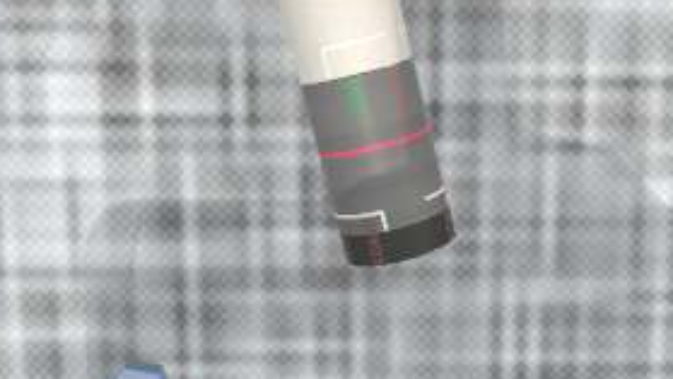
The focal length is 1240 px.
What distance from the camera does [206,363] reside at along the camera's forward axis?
216mm

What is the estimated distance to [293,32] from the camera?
0.19 metres

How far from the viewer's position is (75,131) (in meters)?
0.21

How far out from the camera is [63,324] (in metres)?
0.22

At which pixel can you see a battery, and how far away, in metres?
[350,44], 0.187 metres

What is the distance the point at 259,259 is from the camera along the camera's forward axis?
21.2 centimetres
